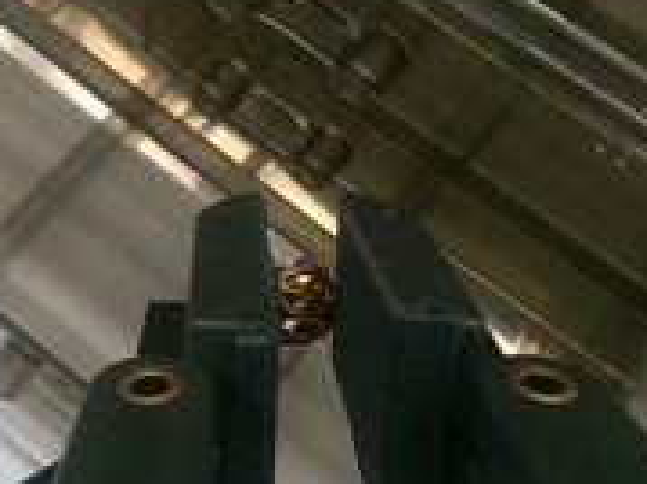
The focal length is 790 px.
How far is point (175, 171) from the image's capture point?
0.21 metres

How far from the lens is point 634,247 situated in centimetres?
14.5

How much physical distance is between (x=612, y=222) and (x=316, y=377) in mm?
85

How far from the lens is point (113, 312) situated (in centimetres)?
19.1

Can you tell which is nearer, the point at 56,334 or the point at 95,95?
the point at 56,334

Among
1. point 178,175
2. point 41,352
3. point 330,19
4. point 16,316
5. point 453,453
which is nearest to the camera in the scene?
point 453,453

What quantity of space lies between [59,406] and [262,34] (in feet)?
0.29

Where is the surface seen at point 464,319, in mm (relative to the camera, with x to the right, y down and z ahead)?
(13, 7, 76)

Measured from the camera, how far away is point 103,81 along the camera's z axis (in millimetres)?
207

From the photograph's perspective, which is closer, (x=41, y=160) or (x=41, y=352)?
(x=41, y=352)

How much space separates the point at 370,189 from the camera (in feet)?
0.56

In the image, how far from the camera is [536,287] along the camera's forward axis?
0.17 m

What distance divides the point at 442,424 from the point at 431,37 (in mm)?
71

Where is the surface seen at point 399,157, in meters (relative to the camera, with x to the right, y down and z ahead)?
(0.014, -0.017, 0.159)

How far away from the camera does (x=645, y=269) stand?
0.15 m

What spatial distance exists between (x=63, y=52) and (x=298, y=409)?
4.51 inches

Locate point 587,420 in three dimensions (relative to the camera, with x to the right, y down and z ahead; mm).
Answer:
(21, 15, 69)

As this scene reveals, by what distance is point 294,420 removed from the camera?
19.4 centimetres

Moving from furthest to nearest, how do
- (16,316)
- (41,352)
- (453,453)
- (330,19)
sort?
(16,316) → (41,352) → (330,19) → (453,453)

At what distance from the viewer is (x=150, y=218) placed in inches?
7.90

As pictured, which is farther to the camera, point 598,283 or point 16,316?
point 16,316

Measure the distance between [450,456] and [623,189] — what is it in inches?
2.91

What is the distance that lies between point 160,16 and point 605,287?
0.10 m
